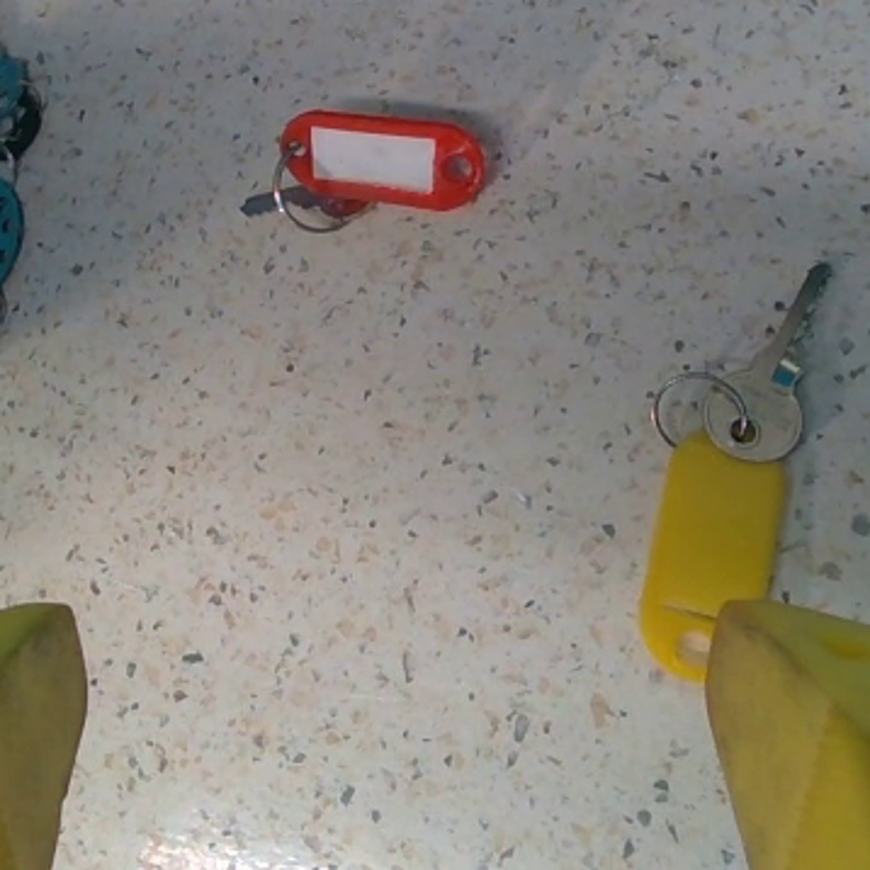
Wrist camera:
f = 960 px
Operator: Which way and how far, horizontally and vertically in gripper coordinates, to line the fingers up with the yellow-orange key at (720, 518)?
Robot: Move the gripper 6.4 centimetres to the right and 4.7 centimetres down.
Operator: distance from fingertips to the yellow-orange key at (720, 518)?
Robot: The yellow-orange key at (720, 518) is 11.0 centimetres away.
